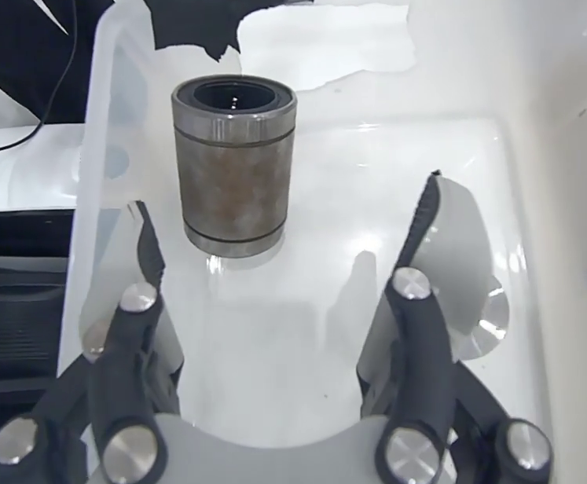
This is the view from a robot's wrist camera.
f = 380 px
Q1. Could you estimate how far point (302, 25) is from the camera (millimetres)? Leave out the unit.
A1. 221

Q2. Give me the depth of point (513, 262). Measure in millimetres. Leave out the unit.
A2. 191

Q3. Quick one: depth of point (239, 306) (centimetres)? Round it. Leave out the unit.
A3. 20

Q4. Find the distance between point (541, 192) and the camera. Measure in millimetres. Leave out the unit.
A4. 188

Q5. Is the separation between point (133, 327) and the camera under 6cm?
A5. No

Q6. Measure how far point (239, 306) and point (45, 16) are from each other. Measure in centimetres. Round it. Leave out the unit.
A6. 69

